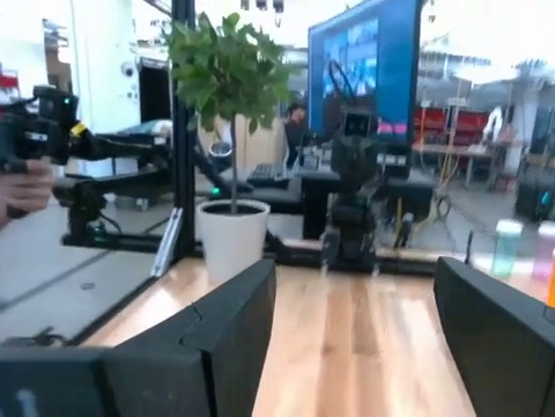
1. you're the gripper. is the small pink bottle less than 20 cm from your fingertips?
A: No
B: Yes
A
